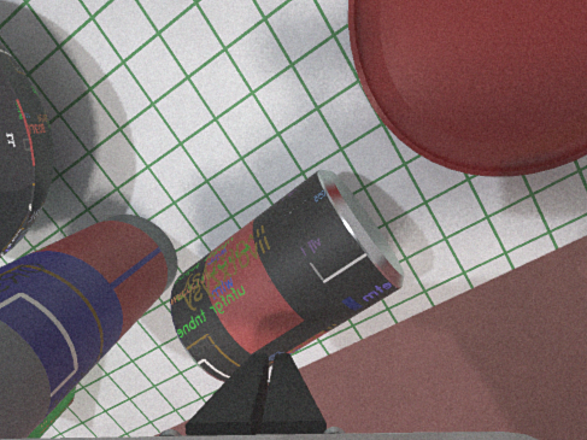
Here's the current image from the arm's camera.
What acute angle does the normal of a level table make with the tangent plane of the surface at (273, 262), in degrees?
Approximately 58°

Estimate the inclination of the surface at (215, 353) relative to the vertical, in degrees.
Approximately 90°

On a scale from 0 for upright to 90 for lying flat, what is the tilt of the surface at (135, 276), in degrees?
Approximately 0°

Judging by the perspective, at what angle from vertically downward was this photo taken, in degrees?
Approximately 19°

